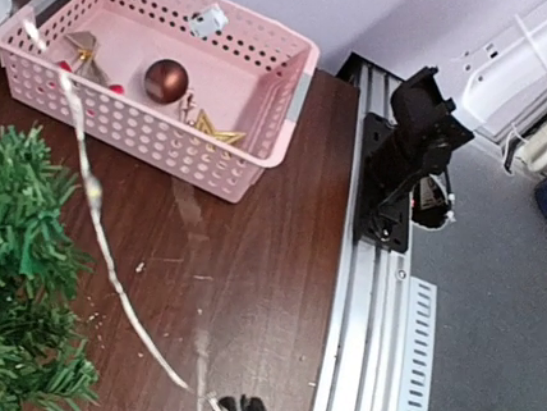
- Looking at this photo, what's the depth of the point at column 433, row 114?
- about 39.4 centimeters
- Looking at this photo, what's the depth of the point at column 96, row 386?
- about 29.6 centimeters
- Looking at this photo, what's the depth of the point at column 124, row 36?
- about 48.3 centimeters
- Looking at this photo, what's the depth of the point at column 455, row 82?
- about 37.9 centimeters
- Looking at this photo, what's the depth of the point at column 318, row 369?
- about 37.3 centimeters
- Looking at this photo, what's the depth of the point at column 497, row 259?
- about 53.4 centimeters
